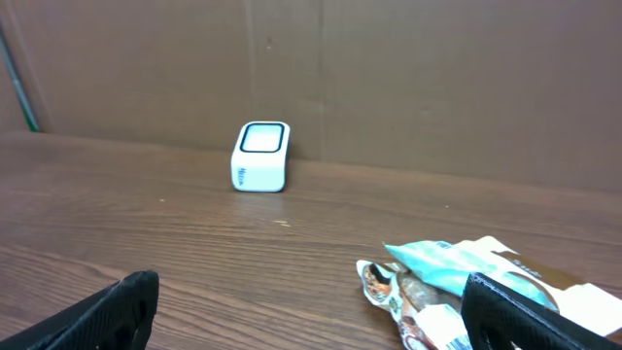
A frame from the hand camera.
Prompt: Estimate the true distance between the point at (389, 286) and the point at (103, 49). A rough figure will do.
Response: I'd say 79 centimeters.

Prompt: Which is farther away in this picture, the point at (373, 177) or the point at (103, 49)?
Response: I think the point at (103, 49).

Prompt: Depth estimate for the point at (157, 265), please. A rough figure will do.
Response: Somewhere near 37 centimeters.

Prompt: How far is the point at (94, 88) from the point at (394, 300)? A rough figure will do.
Response: About 84 centimeters, straight-line.

Prompt: The point at (157, 265) to the point at (373, 177), how far? A rough figure will do.
Response: My estimate is 38 centimeters.

